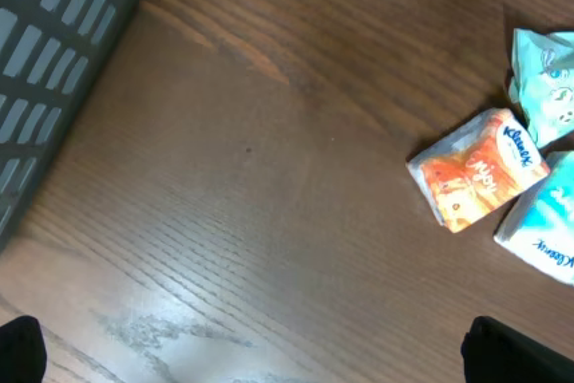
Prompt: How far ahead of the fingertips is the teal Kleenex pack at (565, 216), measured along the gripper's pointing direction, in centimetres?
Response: 16.7 centimetres ahead.

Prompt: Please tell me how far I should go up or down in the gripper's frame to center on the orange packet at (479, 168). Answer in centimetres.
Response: It's 3.5 centimetres down.

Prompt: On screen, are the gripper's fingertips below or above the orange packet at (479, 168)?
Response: The gripper's fingertips appear below the orange packet at (479, 168) in the image.

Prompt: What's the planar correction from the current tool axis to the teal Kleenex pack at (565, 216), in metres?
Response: You'd move 0.200 metres right and 0.062 metres down.

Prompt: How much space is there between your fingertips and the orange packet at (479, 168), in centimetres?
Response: Looks like 23.3 centimetres.

